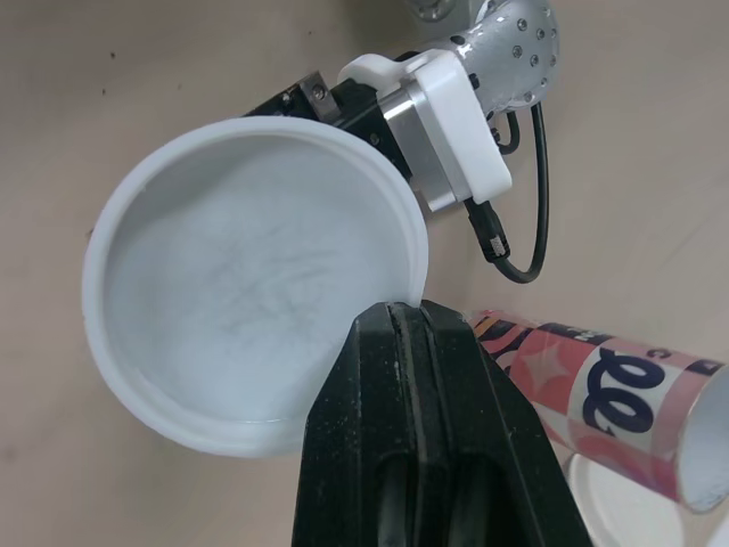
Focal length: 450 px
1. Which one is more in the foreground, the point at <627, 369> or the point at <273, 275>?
point at <273, 275>
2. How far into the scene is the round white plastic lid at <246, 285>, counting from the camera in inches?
4.1
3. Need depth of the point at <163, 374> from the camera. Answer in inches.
3.7
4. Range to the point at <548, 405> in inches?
9.5
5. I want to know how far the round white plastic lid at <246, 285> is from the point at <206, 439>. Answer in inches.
1.4
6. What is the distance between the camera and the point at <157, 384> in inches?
3.6
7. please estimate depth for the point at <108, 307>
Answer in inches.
3.3
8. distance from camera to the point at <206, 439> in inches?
3.7
